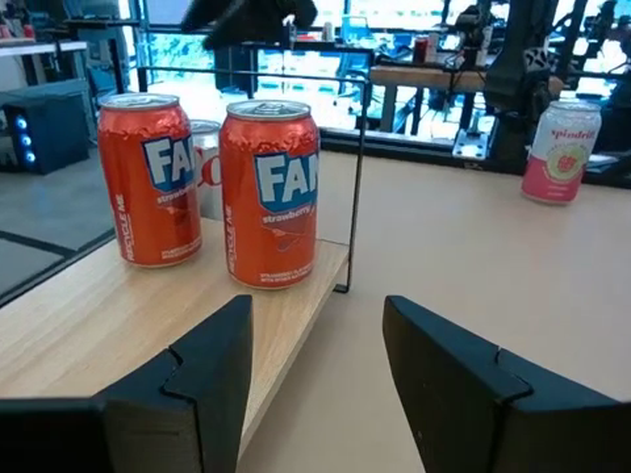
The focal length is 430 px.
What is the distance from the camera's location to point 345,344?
1.101ft

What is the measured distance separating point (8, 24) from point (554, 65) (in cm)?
348.8

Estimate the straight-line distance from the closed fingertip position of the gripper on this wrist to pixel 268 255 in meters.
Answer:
0.18

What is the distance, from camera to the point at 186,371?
6.5 cm

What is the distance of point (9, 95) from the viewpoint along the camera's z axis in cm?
275.2

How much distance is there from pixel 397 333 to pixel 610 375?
1.011 feet

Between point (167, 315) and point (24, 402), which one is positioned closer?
point (24, 402)

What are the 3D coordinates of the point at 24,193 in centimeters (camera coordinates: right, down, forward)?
(-186.2, -27.4, 256.0)

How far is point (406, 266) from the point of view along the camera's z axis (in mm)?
453

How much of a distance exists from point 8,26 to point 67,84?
533mm

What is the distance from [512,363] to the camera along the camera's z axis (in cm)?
7.1

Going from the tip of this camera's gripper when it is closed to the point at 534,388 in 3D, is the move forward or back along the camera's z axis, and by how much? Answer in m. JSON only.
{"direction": "back", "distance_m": 0.046}

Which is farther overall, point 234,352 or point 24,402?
point 234,352

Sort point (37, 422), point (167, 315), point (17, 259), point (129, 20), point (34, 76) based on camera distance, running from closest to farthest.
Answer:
point (37, 422) < point (167, 315) < point (17, 259) < point (34, 76) < point (129, 20)

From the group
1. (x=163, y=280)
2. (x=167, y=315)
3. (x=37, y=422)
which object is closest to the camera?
(x=37, y=422)

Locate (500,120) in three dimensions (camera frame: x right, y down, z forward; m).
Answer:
(0.289, -0.183, 0.695)

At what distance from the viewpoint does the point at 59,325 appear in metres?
0.26

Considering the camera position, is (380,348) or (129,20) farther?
(129,20)

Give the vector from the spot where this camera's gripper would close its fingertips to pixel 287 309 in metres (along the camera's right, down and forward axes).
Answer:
(-0.021, 0.029, 0.179)

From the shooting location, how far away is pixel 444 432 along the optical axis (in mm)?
78

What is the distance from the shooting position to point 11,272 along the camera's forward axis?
176.9 centimetres

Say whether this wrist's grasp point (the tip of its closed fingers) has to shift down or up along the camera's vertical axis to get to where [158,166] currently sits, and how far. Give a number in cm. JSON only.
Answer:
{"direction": "up", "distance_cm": 6.9}

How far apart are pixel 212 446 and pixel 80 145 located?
11.974ft

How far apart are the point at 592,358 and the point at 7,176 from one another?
11.487 feet

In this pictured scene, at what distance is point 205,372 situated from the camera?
0.07m

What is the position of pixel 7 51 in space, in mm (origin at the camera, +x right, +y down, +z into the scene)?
(-1920, -1152, 2486)

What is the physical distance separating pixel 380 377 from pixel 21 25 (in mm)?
3708
